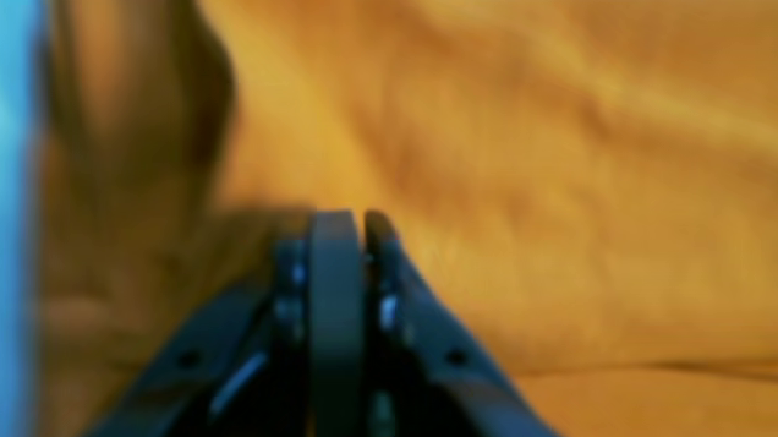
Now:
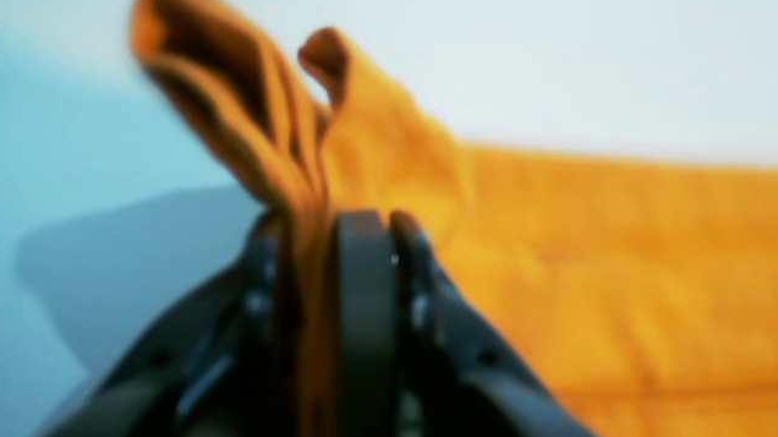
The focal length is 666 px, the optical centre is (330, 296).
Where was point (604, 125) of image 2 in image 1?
out of view
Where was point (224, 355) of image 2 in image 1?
on the gripper
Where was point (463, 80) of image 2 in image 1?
out of view
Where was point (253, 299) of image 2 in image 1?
on the gripper
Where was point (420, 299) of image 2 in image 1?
on the gripper
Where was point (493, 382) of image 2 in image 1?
on the gripper
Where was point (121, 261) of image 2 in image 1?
out of view
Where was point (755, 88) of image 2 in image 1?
out of view
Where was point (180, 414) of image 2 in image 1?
on the gripper
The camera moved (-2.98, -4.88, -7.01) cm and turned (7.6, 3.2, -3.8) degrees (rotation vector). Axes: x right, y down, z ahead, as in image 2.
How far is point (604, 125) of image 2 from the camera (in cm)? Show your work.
In image 1: out of view, so can't triangulate
Depth ≈ 22.6 cm
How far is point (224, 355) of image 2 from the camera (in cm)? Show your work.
In image 1: it moves with the camera, so can't triangulate
Depth ≈ 8.7 cm
